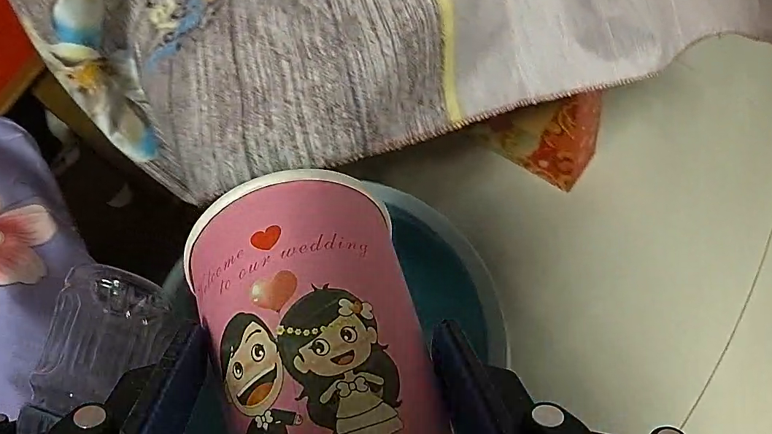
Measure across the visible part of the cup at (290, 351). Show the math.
Physical span ≈ 5.4 cm
Edge pixels: (217, 373), (416, 315)
Apparent span = √((416 − 217)² + (373 − 315)²) = 207 px
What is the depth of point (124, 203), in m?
0.719
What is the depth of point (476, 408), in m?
0.085
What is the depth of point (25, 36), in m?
0.520
